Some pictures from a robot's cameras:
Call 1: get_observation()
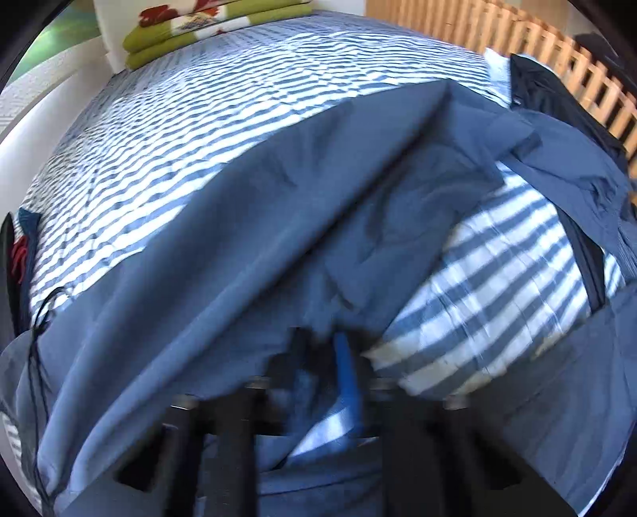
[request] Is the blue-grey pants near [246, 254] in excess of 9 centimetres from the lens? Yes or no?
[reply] yes
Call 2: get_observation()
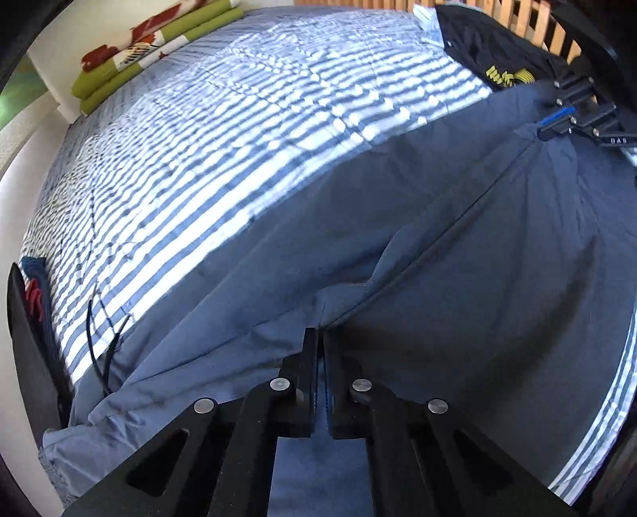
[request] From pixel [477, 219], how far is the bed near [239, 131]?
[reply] 23.0 centimetres
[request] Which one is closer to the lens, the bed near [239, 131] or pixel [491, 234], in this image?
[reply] pixel [491, 234]
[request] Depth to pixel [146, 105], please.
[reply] 34.0 centimetres
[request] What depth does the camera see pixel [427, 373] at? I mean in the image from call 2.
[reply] 11.0 centimetres
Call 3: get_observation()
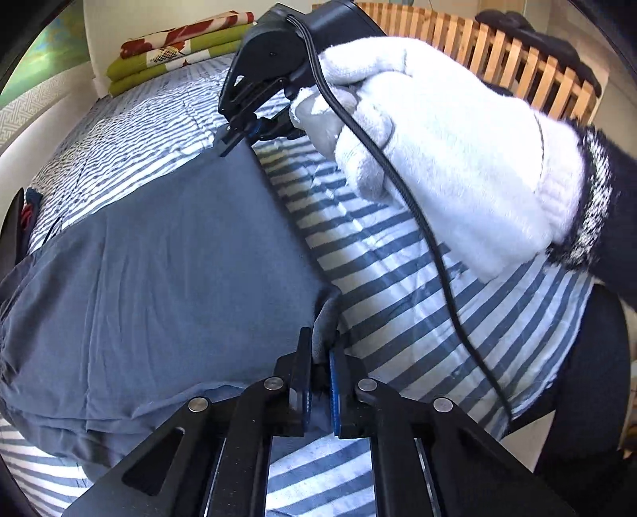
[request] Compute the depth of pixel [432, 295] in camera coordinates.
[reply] 19.3 centimetres
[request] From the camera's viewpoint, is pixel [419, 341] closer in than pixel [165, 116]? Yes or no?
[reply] yes
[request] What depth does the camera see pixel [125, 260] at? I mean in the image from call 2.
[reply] 18.0 centimetres
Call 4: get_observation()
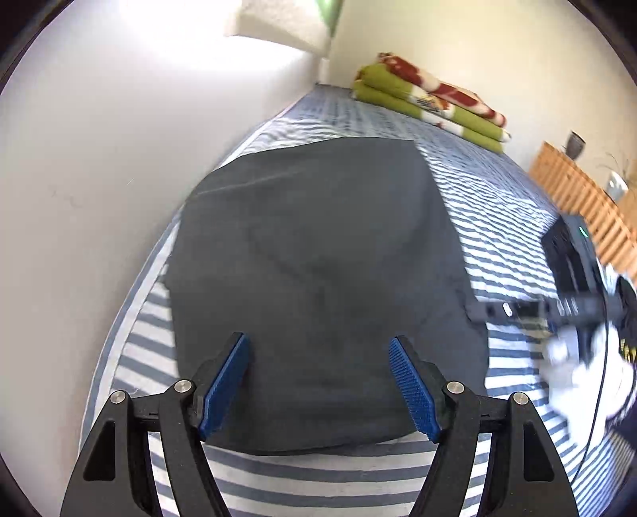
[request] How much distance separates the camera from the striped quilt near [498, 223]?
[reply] 44.0 centimetres
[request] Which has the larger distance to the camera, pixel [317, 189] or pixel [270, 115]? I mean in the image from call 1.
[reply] pixel [270, 115]
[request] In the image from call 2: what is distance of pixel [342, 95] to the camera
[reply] 23.3 centimetres
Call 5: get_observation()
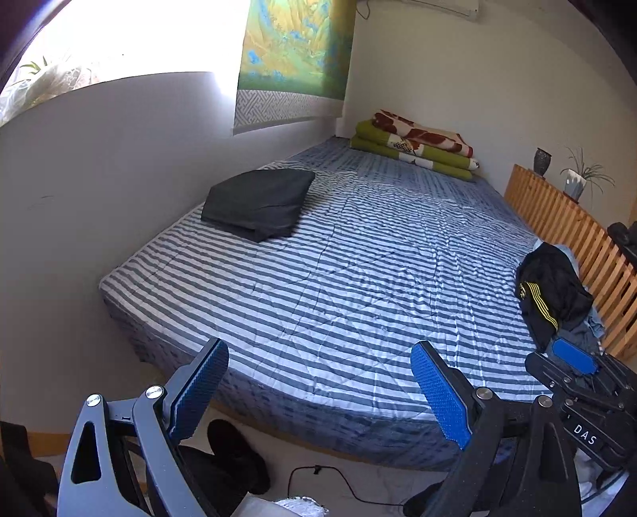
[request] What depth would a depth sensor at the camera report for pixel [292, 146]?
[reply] 128.0 centimetres
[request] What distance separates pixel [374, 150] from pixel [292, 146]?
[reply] 63.7 centimetres
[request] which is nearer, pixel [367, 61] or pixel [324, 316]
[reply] pixel [324, 316]
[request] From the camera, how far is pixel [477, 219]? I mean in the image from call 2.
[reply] 13.5 centimetres
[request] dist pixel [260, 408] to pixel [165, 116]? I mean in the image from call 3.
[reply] 61.7 centimetres
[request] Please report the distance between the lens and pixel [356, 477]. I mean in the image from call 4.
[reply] 13.3 centimetres
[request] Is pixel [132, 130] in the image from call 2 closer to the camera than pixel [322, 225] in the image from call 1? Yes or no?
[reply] no
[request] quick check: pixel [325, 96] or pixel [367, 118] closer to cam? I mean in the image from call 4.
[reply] pixel [367, 118]
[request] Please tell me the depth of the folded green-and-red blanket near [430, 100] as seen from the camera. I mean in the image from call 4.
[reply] 93.2 centimetres
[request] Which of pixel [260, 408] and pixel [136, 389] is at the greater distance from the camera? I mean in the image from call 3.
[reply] pixel [136, 389]
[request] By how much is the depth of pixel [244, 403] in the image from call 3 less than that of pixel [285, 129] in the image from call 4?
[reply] 46.0 centimetres
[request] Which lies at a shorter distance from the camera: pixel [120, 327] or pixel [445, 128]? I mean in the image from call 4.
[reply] pixel [120, 327]
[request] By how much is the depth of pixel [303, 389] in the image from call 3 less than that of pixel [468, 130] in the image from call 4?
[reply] 92.0 centimetres
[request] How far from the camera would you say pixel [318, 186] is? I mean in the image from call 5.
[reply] 94.3 centimetres
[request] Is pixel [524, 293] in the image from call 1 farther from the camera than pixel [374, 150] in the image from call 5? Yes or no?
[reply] no
